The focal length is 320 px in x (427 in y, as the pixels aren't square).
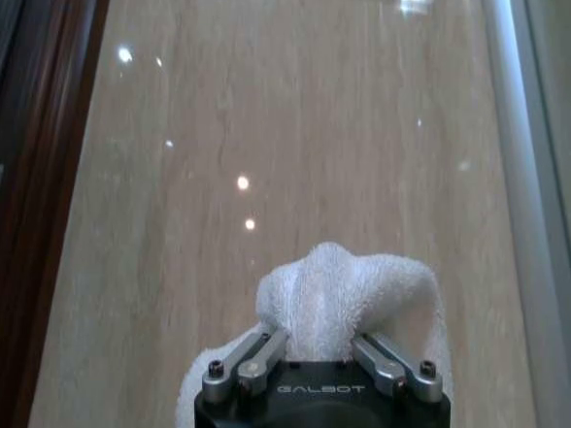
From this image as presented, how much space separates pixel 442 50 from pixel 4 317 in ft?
1.70

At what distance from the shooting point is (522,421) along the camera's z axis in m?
0.31

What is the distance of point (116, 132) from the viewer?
34.9 cm

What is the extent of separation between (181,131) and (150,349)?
17.6cm

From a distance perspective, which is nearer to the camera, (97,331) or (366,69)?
(97,331)

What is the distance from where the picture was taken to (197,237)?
330mm

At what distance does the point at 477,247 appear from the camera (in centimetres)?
34.8

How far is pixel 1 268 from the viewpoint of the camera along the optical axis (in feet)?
0.92

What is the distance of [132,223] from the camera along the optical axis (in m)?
0.33

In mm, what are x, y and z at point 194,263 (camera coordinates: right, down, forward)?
(-92, 38, 323)

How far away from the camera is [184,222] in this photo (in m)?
0.33

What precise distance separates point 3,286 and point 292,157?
0.28 m

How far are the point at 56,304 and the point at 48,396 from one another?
0.06 metres

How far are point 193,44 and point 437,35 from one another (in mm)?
314

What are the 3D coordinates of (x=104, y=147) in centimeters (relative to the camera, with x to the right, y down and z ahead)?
(-19.4, -5.4, 34.3)

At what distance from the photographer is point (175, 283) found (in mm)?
318

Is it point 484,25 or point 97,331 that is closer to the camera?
point 97,331

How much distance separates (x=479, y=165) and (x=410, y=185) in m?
0.09

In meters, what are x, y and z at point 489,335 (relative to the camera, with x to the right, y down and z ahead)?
(0.221, 0.098, 0.327)

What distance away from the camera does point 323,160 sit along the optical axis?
1.184ft
